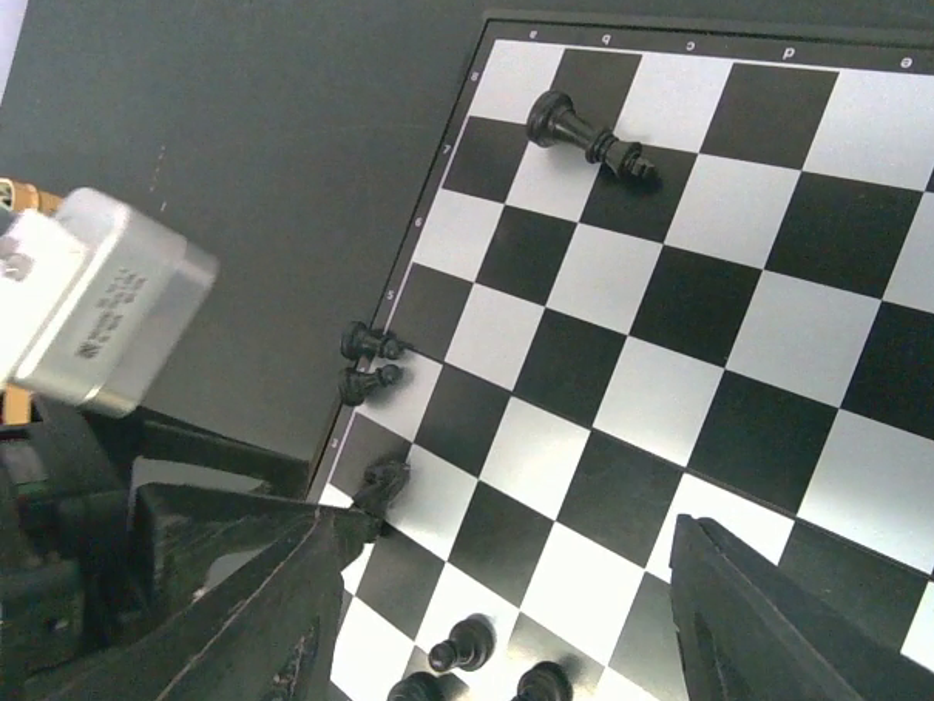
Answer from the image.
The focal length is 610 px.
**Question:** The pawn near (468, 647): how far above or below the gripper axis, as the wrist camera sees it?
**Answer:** down 10.2 centimeters

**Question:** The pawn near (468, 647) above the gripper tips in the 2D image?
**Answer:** no

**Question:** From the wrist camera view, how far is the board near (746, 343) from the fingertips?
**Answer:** 11.4 centimeters

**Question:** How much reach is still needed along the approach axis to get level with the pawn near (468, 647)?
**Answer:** 5.9 centimeters

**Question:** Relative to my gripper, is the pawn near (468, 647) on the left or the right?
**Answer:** left

